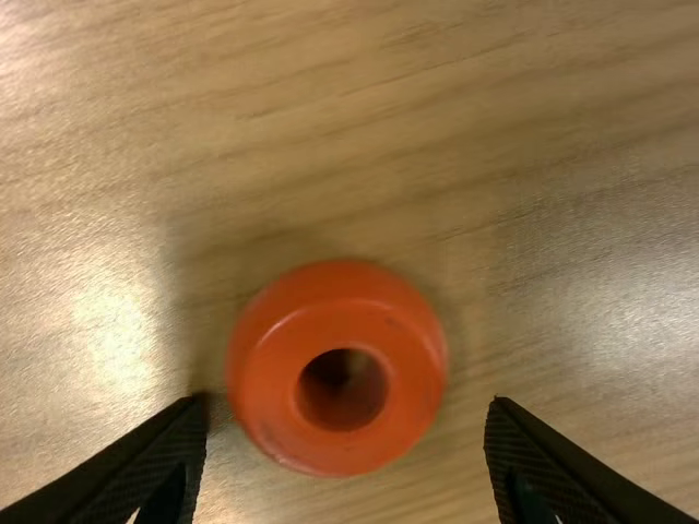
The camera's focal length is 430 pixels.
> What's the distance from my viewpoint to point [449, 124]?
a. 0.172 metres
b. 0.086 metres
b
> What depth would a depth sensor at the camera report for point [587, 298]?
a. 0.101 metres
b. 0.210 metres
a
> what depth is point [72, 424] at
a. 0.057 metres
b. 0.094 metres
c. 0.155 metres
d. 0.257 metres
b
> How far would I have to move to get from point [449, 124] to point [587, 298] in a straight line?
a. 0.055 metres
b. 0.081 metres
a
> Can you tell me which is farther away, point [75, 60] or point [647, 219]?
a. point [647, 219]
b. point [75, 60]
a
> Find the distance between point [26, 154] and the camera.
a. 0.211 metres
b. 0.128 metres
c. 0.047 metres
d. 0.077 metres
d
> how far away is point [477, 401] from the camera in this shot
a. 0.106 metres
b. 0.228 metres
a
